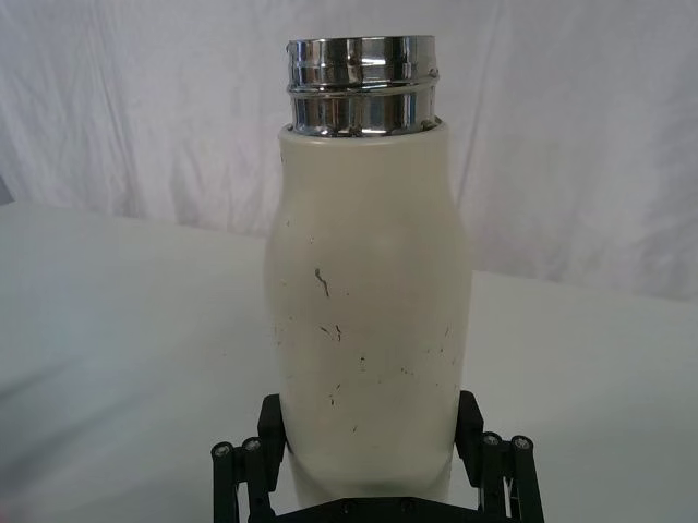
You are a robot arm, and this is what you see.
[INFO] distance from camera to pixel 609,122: 417 mm
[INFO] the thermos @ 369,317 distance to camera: 121 mm
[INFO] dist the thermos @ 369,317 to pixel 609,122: 416 mm
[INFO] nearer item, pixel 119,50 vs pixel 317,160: Pixel 317,160
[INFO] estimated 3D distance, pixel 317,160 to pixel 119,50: 643 mm
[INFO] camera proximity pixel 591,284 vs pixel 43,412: Pixel 43,412
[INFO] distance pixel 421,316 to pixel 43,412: 308 mm
